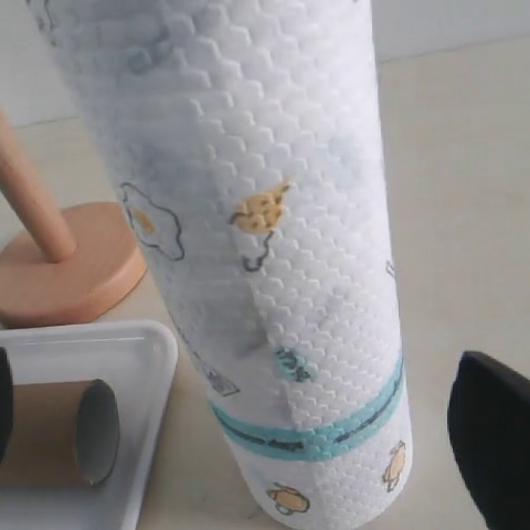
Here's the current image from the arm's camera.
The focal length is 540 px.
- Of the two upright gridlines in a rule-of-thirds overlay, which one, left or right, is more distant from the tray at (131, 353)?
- right
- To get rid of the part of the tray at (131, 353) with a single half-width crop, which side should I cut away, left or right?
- left
